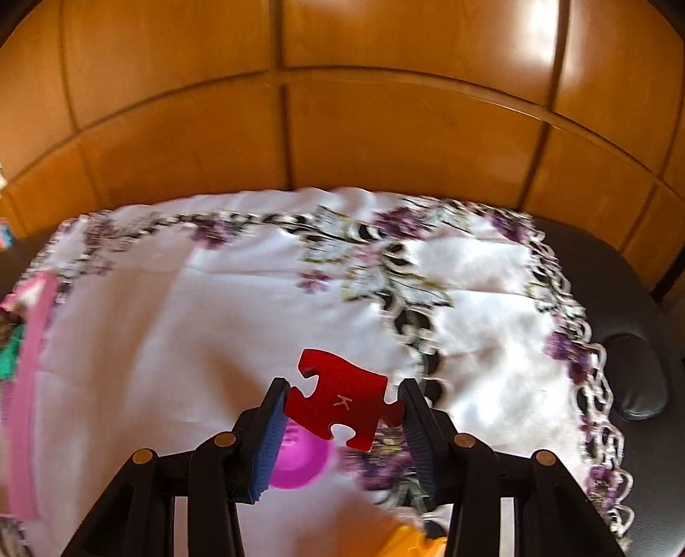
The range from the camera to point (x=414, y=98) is 314 millimetres.
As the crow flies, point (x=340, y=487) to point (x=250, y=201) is 324 millimetres.
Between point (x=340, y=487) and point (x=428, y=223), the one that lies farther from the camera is point (x=428, y=223).
